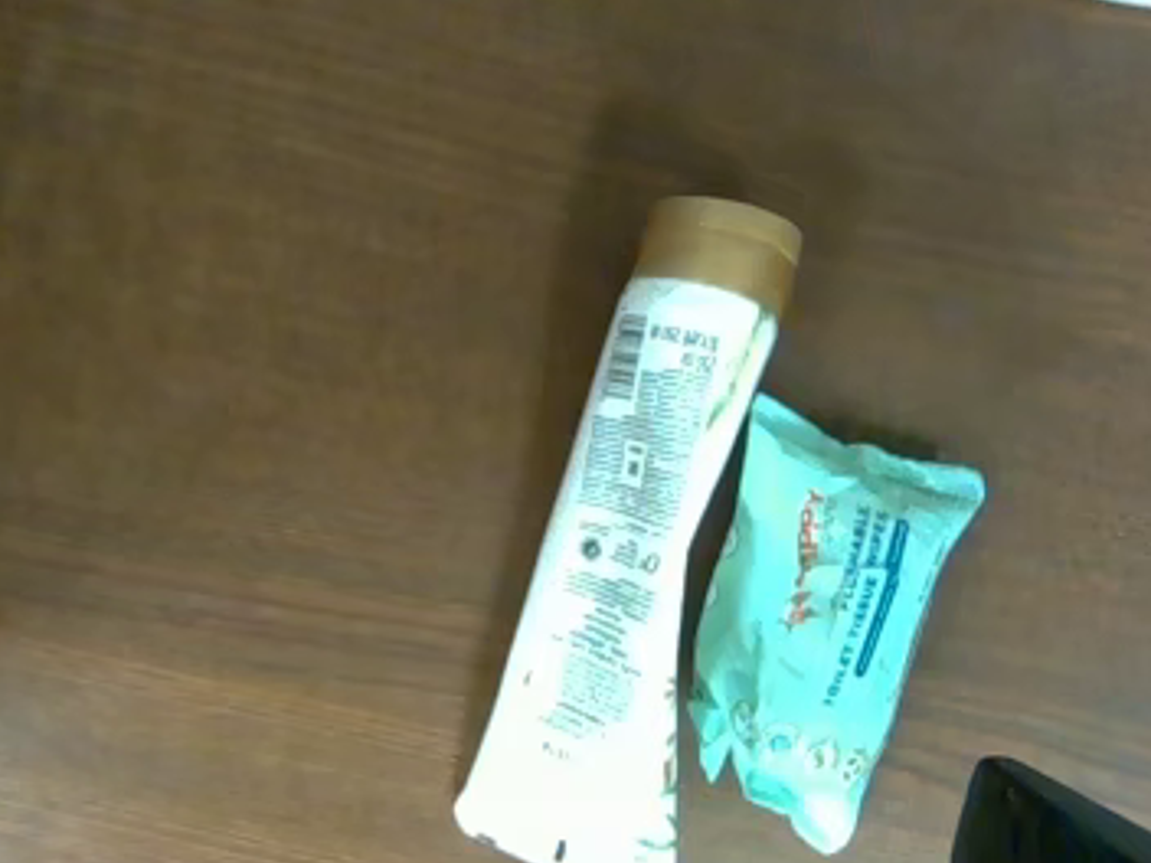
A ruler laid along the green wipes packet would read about 11.7cm.
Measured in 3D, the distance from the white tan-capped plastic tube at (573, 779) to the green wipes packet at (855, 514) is 11.7cm.
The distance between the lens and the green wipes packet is 32.0cm.
